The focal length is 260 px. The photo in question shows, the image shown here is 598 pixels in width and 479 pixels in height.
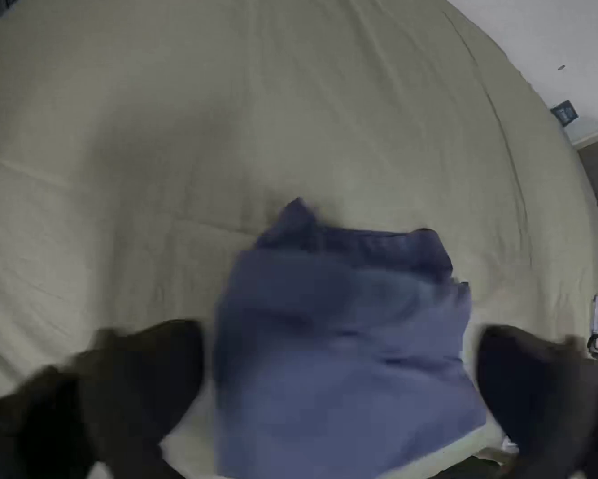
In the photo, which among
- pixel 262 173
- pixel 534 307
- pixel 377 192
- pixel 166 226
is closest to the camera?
pixel 166 226

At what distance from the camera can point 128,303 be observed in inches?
5.72

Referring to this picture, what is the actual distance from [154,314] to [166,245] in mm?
46

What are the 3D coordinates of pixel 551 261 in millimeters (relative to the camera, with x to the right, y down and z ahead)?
(505, 66, 343)

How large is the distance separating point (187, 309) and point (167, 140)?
0.392 ft

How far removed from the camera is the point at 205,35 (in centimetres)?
18.2

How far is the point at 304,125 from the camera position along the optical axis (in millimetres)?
204

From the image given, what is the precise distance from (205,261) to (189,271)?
0.042 ft

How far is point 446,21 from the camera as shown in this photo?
395mm

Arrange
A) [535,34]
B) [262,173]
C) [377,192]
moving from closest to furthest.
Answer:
[262,173] < [377,192] < [535,34]

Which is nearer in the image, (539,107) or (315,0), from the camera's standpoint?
(315,0)

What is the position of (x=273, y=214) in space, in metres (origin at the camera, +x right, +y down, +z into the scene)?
(-0.019, -0.018, 0.186)

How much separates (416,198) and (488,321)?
187mm

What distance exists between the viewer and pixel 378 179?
0.22 meters

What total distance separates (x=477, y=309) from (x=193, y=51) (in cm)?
40.4

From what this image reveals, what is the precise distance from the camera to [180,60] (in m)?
0.17

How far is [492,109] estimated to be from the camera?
34.8 cm

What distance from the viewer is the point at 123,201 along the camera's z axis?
151 millimetres

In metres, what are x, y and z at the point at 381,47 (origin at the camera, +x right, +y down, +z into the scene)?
(0.102, -0.255, 0.259)

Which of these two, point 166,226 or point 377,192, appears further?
point 377,192

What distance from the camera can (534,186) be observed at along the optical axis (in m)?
0.36

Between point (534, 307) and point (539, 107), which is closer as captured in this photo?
point (534, 307)

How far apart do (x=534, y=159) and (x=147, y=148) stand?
2.306 feet
